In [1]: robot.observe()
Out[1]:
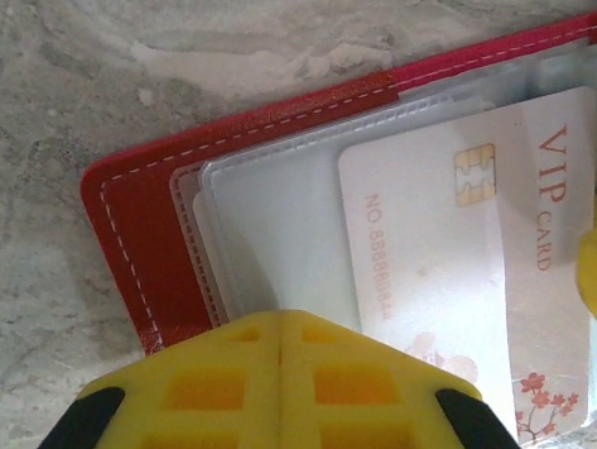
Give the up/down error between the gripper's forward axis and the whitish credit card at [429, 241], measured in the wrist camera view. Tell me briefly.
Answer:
Should be 14 mm up.
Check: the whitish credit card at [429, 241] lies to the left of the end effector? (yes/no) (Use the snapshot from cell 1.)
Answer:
no
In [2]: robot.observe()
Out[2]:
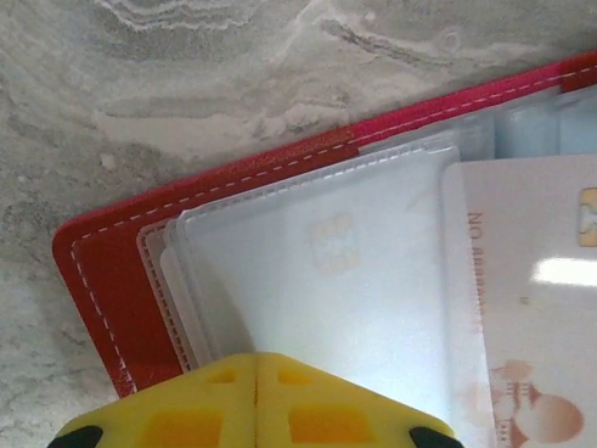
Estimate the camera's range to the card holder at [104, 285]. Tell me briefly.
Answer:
Depth: 87 mm.
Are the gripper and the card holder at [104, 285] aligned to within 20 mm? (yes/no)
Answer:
no
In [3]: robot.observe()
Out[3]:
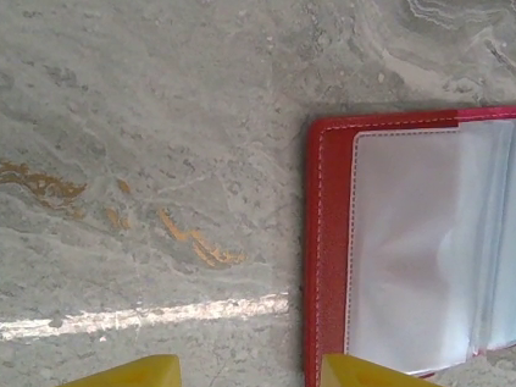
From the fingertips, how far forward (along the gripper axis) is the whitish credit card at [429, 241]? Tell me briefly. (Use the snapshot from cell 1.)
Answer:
Something like 12 mm.
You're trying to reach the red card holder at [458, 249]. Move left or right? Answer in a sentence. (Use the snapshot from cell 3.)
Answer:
It's right for the red card holder at [458, 249].
